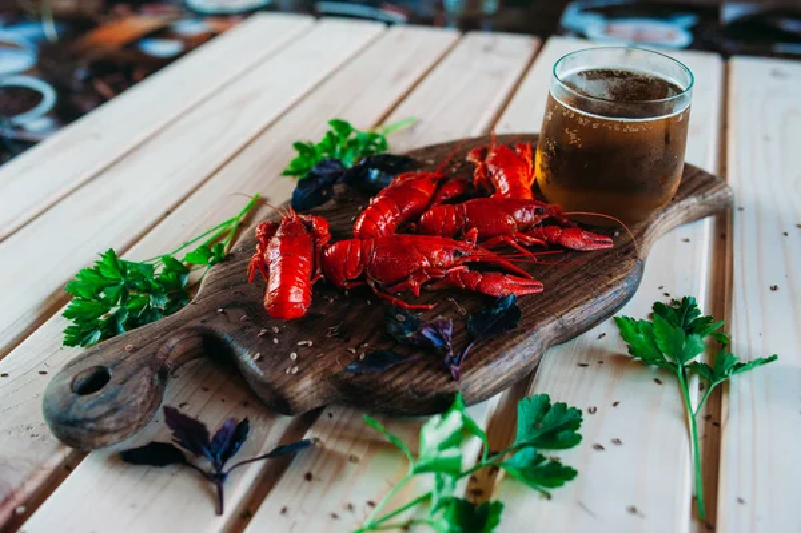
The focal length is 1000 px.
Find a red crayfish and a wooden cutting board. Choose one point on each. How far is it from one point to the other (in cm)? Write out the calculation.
Red crayfish: pixel (421, 267), depth ≈ 55.3 cm
Wooden cutting board: pixel (354, 327), depth ≈ 52.5 cm
Gap across the image ≈ 4.8 cm
Depth gap = 55.3 - 52.5 = 2.8 cm
Distance = √(gap across the image² + depth gap²) = √(4.8² + 2.8²) = 5.6 cm
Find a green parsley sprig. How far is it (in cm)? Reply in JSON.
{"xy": [678, 356], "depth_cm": 51.1}
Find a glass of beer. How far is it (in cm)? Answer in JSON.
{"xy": [614, 132], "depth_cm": 55.4}
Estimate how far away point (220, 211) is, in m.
0.673
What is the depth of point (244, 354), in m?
0.509
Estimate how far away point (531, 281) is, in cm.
54.9
